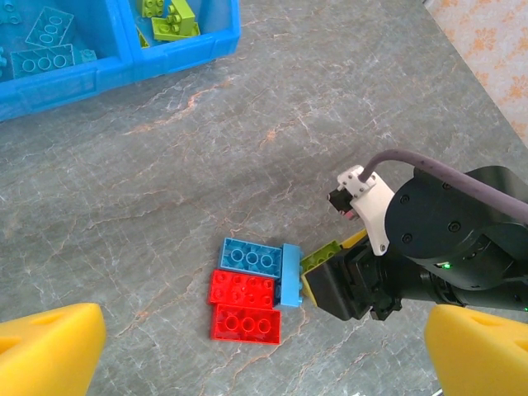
1. The long bright-blue plastic tray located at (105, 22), left or right of the fingertips, and how much? (Unit: inches) Digits only. Positive means right.
-6
2. Self-check: in my camera frame, up or down to aim at the long bright-blue plastic tray?
up
3. If the gripper moves 8 in in the direction it points, is it still short of the red lego located at (235, 323), or not? Yes or no?
No
4. gap between jaw tips and the blue brick located at (246, 257)? (Unit: inches) Digits only.
9
5. camera view, up or down, to get the fingers pointed at the red lego located at (235, 323)
down
